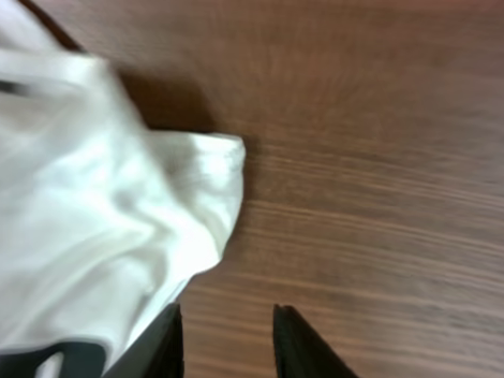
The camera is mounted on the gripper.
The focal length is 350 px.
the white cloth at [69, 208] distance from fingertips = 0.10 m
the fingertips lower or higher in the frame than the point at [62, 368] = higher
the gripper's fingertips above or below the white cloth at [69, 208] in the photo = below
